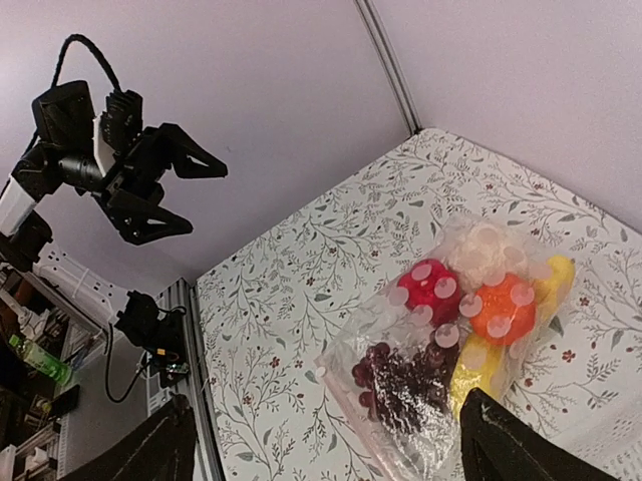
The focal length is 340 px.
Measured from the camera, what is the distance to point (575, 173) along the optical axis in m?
0.466

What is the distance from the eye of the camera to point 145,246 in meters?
0.762

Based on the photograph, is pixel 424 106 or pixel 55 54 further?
pixel 424 106

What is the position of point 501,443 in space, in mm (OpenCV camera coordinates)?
(44, 50, 66)

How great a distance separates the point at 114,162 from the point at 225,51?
46.6 cm

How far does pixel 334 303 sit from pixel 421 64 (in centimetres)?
55.8

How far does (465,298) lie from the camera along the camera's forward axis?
0.358 m

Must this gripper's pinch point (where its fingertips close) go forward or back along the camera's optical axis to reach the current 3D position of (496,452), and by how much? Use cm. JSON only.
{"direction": "back", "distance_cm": 2.5}

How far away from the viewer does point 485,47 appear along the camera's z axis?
48.3 cm

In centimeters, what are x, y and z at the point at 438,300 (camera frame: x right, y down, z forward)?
(13.4, 7.1, 37.4)

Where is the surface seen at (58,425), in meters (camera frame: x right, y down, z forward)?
(-0.733, 0.519, 0.652)

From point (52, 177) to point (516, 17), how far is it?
0.663m

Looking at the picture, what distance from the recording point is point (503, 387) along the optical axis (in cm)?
29.7

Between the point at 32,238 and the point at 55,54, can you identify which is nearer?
the point at 32,238

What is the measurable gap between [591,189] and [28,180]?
80.3cm

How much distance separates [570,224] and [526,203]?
0.281 feet

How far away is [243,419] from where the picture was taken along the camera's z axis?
0.461 meters

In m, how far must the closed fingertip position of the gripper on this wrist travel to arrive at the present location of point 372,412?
0.316

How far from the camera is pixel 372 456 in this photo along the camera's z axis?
340 millimetres

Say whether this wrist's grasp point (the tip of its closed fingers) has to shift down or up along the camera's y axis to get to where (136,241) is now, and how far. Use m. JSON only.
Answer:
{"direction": "up", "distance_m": 0.050}

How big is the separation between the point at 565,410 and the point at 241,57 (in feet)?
2.619

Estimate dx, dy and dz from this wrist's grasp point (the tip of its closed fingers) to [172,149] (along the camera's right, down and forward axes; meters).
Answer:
(-0.158, -0.145, 0.231)

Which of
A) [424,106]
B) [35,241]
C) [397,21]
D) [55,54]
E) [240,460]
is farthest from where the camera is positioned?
[424,106]

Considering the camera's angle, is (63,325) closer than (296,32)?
No

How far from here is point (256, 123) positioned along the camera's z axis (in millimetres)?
719

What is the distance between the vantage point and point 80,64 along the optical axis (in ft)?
1.682

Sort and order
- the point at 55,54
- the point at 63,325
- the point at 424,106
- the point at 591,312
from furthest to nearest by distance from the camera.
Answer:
the point at 63,325 → the point at 424,106 → the point at 55,54 → the point at 591,312
